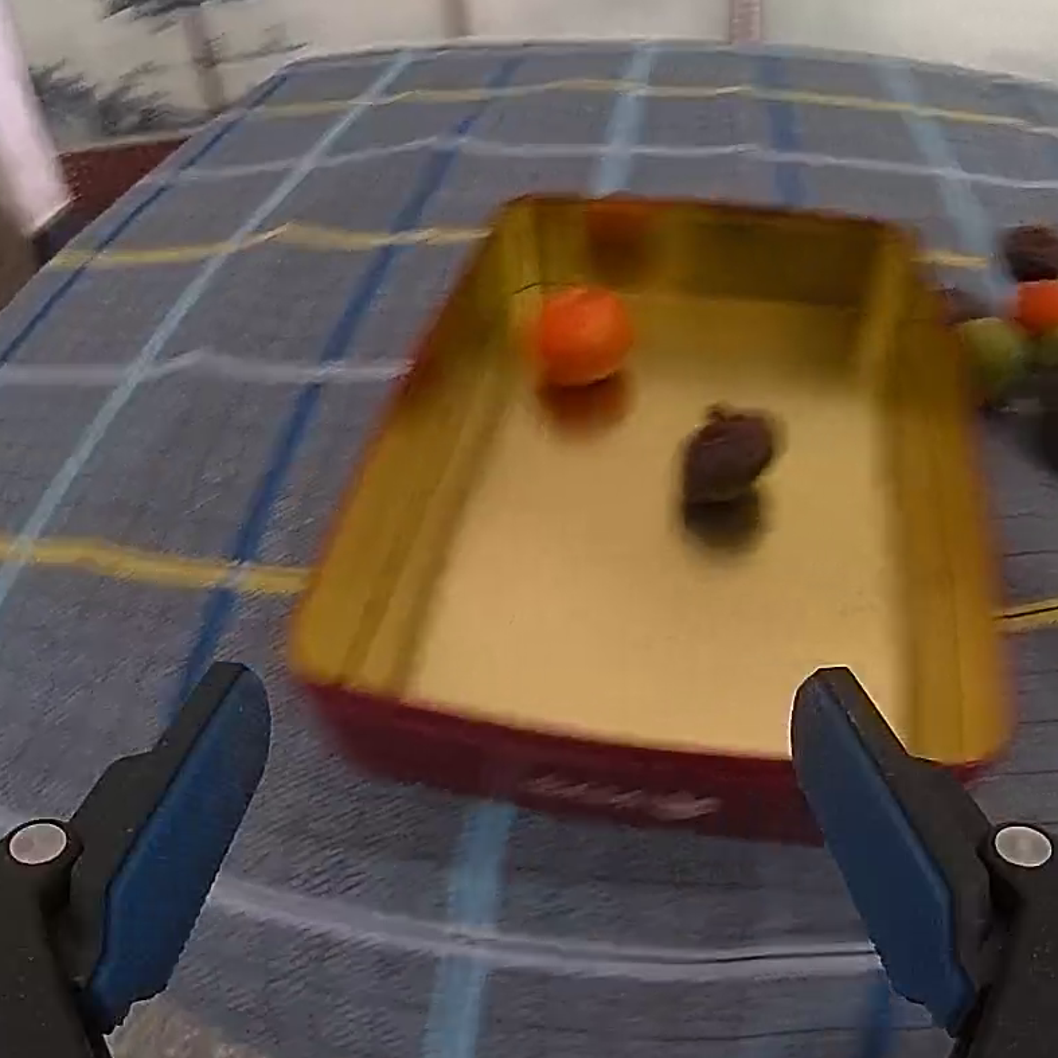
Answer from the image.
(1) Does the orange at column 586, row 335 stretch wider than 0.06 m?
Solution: no
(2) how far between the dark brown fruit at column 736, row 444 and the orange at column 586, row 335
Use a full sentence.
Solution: The actual distance between the dark brown fruit at column 736, row 444 and the orange at column 586, row 335 is close to 0.07 m.
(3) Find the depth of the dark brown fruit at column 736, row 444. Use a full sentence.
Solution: The camera is separated from the dark brown fruit at column 736, row 444 by 0.26 m.
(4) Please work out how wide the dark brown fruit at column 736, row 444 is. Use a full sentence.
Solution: The dark brown fruit at column 736, row 444 is roughly 0.03 m across.
